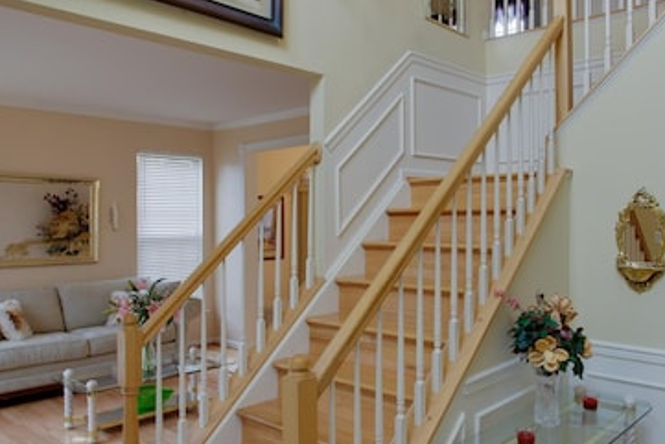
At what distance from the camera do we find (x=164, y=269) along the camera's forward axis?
21.7ft

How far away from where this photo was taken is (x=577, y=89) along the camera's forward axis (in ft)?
12.9

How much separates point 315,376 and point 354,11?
2482 mm

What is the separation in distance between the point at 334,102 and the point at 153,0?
112 centimetres

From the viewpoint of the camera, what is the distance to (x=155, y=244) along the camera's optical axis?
21.5ft

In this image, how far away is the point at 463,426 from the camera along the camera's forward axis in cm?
228

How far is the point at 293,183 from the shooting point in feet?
10.0

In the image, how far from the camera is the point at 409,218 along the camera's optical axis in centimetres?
347

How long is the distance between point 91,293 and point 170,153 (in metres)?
1.74

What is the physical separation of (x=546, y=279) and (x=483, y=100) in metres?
2.09

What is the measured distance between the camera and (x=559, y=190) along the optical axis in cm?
293

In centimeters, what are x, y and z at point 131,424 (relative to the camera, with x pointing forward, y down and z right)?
(252, 85, -83)

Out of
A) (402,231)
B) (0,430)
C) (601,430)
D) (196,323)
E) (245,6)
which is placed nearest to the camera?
(601,430)

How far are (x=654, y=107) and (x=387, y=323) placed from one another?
1712 millimetres

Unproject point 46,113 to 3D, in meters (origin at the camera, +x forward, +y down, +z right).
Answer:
(5.79, -1.02, -2.65)

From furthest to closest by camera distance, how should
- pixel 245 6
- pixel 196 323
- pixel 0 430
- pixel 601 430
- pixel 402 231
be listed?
pixel 196 323
pixel 0 430
pixel 402 231
pixel 245 6
pixel 601 430

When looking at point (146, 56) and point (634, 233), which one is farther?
point (146, 56)

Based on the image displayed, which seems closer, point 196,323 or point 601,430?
point 601,430

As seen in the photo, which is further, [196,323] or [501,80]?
[196,323]

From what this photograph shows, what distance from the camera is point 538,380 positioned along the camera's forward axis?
2424 mm

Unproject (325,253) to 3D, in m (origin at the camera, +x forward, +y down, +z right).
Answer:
(3.28, 0.18, -0.03)

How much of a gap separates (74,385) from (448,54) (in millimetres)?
3600

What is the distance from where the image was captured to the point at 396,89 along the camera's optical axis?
12.3ft
